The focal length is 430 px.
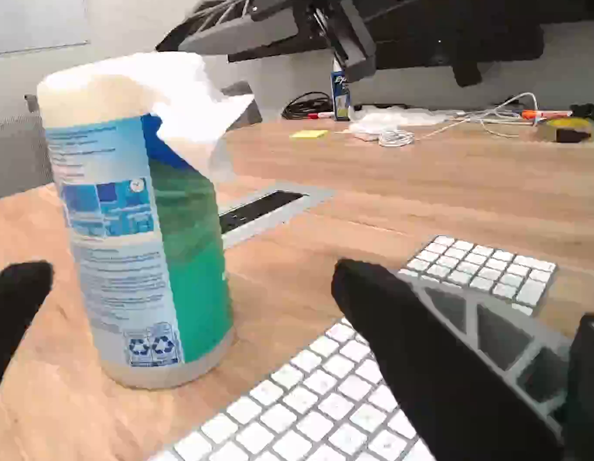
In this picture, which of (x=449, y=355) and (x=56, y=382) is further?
(x=56, y=382)

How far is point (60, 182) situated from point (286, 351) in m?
0.198

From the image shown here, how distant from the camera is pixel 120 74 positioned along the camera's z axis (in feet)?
0.670

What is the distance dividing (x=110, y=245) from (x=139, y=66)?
0.355ft

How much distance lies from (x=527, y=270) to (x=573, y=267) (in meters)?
0.048

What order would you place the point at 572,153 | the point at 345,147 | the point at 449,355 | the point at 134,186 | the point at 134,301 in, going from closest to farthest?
the point at 449,355 → the point at 134,186 → the point at 134,301 → the point at 572,153 → the point at 345,147

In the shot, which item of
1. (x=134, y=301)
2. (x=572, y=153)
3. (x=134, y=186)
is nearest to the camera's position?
(x=134, y=186)

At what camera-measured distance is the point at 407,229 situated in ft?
1.655

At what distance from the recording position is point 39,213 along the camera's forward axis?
2.152 ft

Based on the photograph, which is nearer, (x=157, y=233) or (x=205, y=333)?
(x=157, y=233)

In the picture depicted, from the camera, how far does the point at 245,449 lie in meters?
0.235

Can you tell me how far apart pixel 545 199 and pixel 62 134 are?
0.547 m

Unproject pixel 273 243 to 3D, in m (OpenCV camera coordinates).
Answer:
(-0.023, 0.016, 0.495)

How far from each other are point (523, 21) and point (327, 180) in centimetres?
63.2

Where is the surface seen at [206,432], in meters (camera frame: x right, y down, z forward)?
(-0.048, 0.115, 0.243)

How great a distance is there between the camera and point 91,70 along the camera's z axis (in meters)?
0.206

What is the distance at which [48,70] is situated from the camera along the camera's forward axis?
7.472 ft

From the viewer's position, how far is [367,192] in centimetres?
62.9

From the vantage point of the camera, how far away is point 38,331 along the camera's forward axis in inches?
13.68

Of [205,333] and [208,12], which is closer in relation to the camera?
[208,12]

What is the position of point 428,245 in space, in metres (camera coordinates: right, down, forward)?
(0.128, 0.015, 0.441)

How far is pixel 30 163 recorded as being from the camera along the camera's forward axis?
970mm

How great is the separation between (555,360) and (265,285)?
34.5cm
